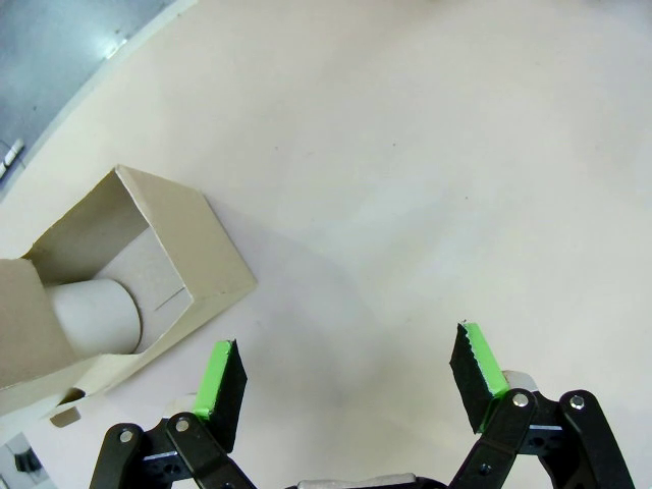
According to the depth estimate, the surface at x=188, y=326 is 8 inches from the camera.
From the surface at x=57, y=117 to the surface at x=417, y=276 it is 74 inches.
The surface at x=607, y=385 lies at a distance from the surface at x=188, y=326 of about 12 inches.
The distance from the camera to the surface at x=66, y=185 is 11 inches.
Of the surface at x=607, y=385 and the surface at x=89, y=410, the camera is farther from the surface at x=89, y=410.
